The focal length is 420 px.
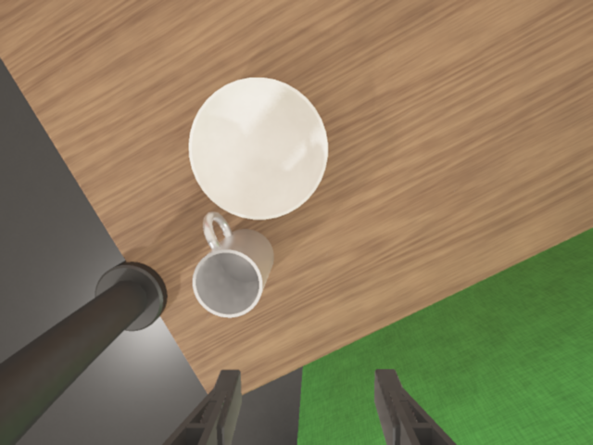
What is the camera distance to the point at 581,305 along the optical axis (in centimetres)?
76.9

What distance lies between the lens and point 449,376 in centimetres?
77.2

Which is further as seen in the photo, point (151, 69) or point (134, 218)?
point (134, 218)

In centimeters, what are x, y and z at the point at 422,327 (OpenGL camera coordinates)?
(29.5, -24.6, -98.1)

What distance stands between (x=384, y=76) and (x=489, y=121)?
13.6cm

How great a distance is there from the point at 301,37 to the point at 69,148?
32.1cm

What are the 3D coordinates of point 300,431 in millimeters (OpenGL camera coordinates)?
(8, -422, -849)

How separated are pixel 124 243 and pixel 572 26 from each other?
1.960 ft

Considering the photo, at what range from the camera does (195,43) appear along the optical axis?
0.502 metres

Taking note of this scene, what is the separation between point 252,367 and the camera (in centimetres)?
57.0

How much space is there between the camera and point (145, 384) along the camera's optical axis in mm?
1578

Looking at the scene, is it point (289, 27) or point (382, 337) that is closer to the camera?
point (289, 27)

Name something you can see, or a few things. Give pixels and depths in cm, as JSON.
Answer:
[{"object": "mug", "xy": [232, 273], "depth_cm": 54.4}, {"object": "bowl", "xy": [258, 148], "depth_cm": 51.5}]

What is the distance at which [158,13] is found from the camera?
49.8 cm

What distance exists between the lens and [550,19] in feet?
1.566

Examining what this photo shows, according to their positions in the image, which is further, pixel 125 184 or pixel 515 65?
pixel 125 184

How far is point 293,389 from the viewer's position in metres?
1.551

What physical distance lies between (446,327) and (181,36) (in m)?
0.782
